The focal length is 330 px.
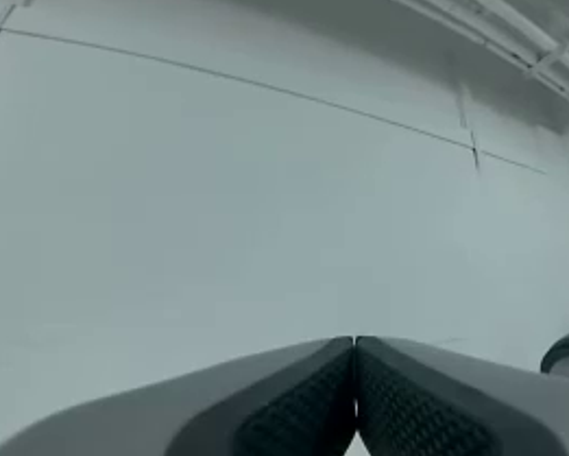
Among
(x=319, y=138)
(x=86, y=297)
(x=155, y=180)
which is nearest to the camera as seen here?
(x=86, y=297)

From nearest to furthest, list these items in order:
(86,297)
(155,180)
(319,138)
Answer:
(86,297) < (155,180) < (319,138)

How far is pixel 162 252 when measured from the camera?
3.675 feet

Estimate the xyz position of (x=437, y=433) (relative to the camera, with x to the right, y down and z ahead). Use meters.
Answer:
(0.034, 0.051, 0.069)

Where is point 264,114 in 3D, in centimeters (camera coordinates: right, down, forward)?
(-9.3, -47.6, 134.8)

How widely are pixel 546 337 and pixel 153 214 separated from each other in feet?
6.977

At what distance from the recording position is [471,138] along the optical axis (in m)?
1.730

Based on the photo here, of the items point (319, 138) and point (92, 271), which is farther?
point (319, 138)

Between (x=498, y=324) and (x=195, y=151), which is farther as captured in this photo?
(x=498, y=324)

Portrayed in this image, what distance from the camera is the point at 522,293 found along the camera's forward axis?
156.4cm

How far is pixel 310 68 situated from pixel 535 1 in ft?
6.432

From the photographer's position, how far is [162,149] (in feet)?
3.910

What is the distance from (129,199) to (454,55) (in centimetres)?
219.5

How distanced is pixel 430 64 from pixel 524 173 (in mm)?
997

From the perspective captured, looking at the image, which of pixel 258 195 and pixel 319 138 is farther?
pixel 319 138

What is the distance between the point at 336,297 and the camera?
4.130 feet

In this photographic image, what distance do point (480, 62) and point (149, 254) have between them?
2517mm

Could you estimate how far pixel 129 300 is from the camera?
3.466 ft

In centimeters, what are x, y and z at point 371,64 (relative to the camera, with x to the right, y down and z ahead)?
(46.2, -90.6, 162.5)

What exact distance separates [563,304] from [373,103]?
5.871ft

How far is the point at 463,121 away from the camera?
1.743 m

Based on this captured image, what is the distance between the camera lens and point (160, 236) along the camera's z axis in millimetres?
1129

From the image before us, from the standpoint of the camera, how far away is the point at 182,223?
116.0 centimetres
